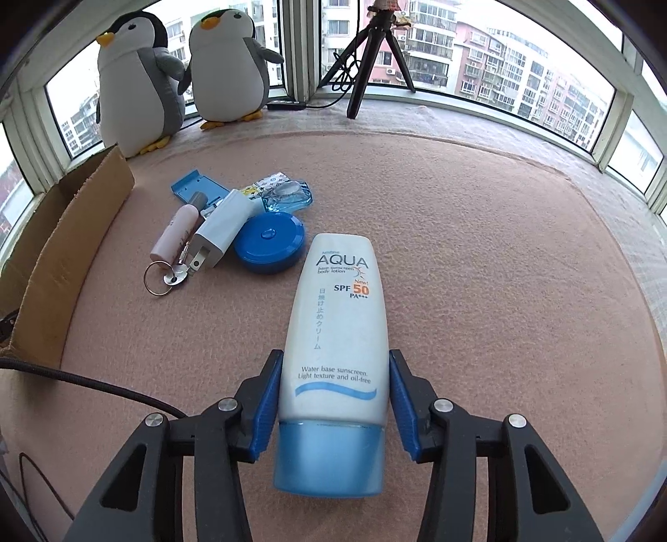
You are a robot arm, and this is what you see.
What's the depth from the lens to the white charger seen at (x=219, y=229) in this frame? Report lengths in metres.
0.145 m
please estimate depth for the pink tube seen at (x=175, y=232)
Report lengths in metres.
0.165 m
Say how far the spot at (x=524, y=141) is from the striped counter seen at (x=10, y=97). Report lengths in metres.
not in view
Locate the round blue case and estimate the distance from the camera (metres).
(x=269, y=242), 0.161 m
